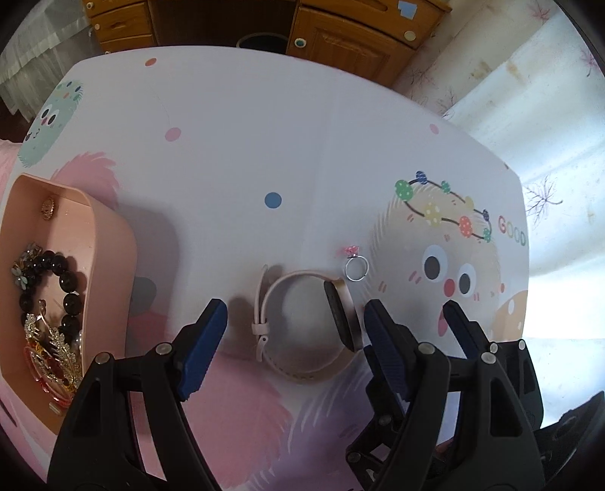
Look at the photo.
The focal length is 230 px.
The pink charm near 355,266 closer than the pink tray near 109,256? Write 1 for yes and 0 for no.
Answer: 0
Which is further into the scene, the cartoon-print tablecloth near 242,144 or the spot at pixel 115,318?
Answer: cartoon-print tablecloth near 242,144
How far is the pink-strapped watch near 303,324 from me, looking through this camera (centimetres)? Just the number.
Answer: 13.4
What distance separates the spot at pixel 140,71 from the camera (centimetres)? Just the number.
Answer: 14.4
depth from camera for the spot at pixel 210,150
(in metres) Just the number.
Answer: 0.143
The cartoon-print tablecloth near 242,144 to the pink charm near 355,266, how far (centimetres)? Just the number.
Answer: 11.2
